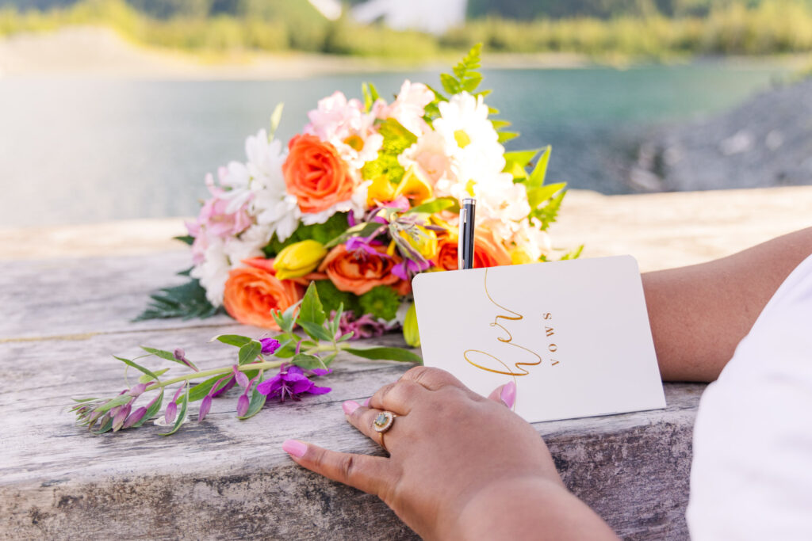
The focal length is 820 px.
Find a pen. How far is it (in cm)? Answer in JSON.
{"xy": [466, 234], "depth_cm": 49.3}
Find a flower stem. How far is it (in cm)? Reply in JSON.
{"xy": [216, 372], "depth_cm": 49.5}
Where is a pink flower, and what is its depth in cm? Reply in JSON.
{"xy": [215, 222], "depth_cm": 62.1}
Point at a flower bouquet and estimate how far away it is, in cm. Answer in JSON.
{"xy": [339, 241], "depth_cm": 56.3}
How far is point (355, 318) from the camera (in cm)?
59.9
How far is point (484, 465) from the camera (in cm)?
37.1
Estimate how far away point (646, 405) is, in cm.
49.1
